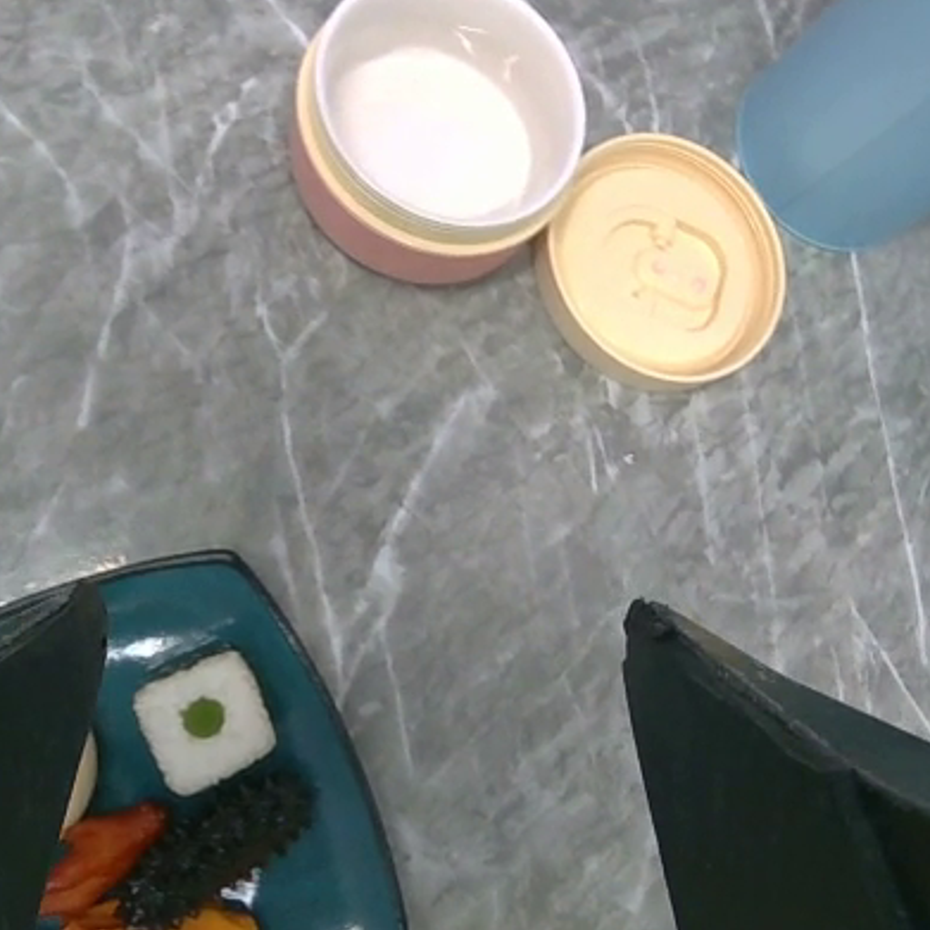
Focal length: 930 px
1. How far is the dark teal plate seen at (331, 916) from where the fingertips are? [millimeters] No need to be exact. Format: JSON
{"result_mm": 227}
